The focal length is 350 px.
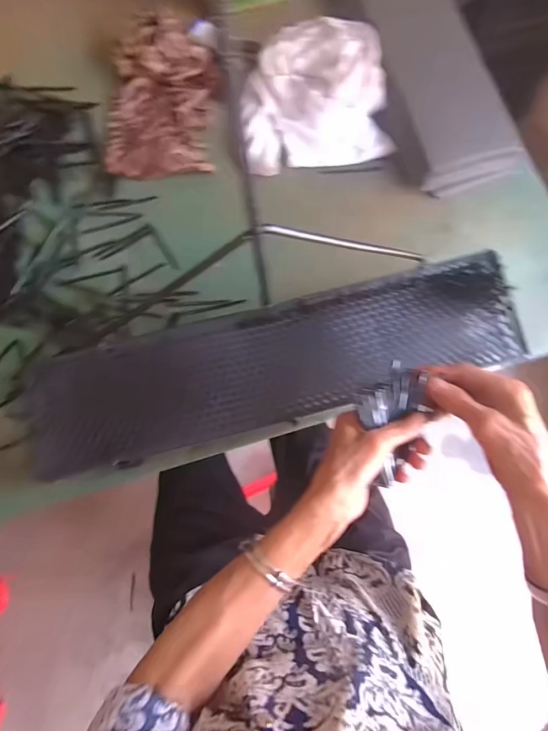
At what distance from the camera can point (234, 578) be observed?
311mm

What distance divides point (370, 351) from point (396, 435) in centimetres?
14.2

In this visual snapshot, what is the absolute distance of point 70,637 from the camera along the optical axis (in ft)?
3.137

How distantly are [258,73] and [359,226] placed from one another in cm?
31.0

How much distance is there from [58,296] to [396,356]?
19.55 inches

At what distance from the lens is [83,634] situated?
3.160ft

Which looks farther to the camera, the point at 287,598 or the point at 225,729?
the point at 287,598

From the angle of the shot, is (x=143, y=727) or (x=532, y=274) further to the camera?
(x=532, y=274)

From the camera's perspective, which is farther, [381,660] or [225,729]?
[381,660]

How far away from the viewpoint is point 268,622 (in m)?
0.382

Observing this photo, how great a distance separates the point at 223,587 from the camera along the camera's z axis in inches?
12.27

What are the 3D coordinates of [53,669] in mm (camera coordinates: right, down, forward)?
(-583, 803, 920)

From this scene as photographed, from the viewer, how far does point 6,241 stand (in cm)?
55.0

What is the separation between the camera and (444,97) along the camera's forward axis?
604 millimetres

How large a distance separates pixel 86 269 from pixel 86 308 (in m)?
0.069

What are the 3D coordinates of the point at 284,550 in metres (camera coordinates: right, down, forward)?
(0.009, 0.162, 0.306)

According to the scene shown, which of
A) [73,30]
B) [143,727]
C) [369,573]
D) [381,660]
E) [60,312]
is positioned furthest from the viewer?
[73,30]

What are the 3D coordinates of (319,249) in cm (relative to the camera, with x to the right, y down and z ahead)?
(5.8, -14.8, 44.3)

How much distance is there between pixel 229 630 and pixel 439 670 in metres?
0.254

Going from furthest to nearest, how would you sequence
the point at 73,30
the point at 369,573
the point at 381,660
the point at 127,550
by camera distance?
1. the point at 127,550
2. the point at 73,30
3. the point at 369,573
4. the point at 381,660

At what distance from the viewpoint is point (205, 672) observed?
29.9 centimetres

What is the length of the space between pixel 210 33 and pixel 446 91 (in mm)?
410

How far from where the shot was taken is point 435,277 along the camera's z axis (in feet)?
1.466
